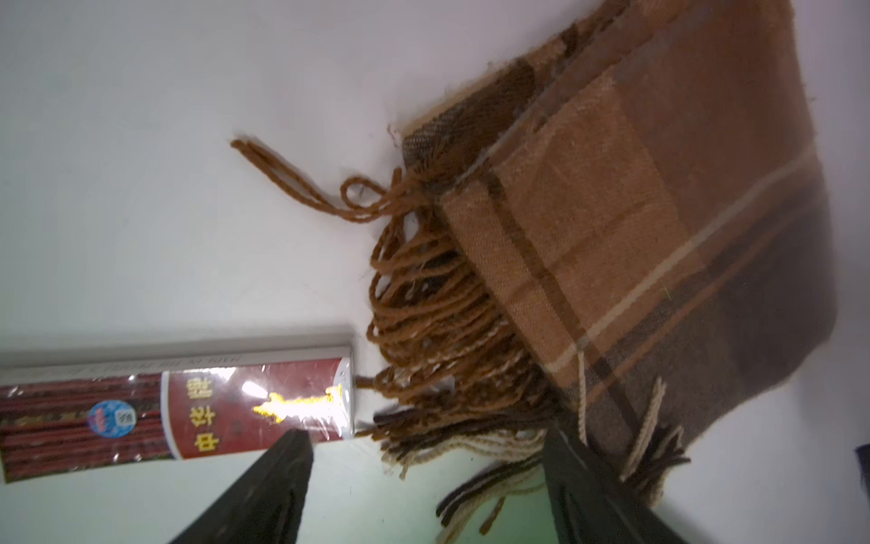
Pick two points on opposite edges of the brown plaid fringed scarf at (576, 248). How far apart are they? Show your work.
Actual size ≈ 26.3 cm
Edges: (508, 66), (663, 477)
Size in the image = √((663 - 508)² + (477 - 66)²) = 439 px
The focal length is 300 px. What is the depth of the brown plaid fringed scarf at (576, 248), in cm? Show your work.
Depth = focal length × actual size / size in the image = 300 × 26.3 / 439 = 18.0 cm
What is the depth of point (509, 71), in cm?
16.5
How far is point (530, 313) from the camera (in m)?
0.166
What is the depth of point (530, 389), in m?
0.188
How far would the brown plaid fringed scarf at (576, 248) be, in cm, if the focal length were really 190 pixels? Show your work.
Depth = focal length × actual size / size in the image = 190 × 26.3 / 439 = 11.4 cm
